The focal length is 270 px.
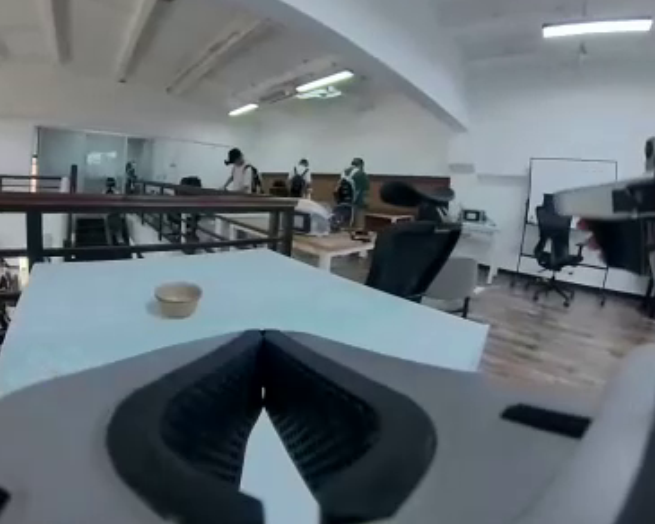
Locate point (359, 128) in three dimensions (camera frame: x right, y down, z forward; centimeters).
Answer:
(73.1, -257.7, 497.5)

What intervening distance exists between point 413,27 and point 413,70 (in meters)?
0.523

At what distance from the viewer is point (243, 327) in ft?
1.987

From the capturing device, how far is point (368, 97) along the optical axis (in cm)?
472.5

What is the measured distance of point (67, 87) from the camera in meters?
2.870

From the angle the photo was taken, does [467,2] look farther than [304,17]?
Yes

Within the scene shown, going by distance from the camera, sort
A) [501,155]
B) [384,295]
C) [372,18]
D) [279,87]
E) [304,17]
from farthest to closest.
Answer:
[279,87] → [501,155] → [372,18] → [304,17] → [384,295]

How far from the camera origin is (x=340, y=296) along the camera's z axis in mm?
869

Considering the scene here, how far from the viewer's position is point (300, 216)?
1.839 meters

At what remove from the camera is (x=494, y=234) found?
3.769m

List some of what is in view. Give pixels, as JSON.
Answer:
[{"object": "bowl", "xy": [176, 298]}]

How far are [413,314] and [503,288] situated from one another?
335.9 centimetres

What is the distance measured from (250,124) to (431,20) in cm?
444.4

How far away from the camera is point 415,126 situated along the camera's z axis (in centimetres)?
437.6

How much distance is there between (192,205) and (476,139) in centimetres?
416.9

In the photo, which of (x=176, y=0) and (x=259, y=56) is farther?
(x=259, y=56)

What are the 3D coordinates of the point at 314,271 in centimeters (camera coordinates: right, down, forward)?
(-4.8, 4.0, 108.2)

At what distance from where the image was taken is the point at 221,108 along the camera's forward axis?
16.251 feet
